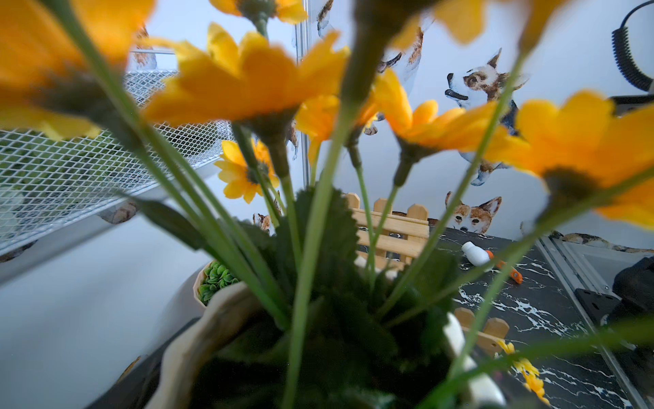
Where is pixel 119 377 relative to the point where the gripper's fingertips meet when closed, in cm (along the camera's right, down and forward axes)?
(-30.6, 20.3, 25.2)

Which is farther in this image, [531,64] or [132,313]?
[531,64]

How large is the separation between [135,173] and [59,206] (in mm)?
61

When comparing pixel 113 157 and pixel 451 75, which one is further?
pixel 451 75

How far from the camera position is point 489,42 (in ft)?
1.882

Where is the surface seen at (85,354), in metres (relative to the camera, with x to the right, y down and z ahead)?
(-0.313, 0.195, 0.304)

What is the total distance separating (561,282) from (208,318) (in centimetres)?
77.5

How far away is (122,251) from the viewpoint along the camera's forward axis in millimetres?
330

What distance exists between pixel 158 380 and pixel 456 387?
0.085 m

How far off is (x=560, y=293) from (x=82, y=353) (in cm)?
87.8

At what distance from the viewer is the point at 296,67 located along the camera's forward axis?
66mm

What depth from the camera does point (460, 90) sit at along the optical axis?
62.9cm

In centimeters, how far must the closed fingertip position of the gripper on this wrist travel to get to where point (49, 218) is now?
22.4

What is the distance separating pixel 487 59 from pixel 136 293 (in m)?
0.890

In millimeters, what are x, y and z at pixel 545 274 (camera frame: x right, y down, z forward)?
(551, 171, 557)

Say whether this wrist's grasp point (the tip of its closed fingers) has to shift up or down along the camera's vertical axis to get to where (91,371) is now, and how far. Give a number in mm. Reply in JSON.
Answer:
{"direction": "down", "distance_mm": 171}

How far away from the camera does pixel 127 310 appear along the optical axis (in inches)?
13.60

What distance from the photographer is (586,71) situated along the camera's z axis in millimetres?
548

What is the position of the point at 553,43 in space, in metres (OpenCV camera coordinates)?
(0.558, -0.349, 0.544)

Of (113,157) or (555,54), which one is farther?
(555,54)

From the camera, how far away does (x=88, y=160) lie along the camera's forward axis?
0.190 m

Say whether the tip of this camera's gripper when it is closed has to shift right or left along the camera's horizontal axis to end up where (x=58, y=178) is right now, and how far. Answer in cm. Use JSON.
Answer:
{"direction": "left", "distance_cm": 20.1}

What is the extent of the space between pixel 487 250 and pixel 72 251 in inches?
31.56

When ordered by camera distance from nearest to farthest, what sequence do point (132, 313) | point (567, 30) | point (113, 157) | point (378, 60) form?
1. point (378, 60)
2. point (113, 157)
3. point (132, 313)
4. point (567, 30)

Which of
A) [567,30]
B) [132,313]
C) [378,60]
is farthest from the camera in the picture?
[567,30]

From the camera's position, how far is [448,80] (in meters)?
0.628

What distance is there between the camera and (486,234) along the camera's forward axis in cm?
73.3
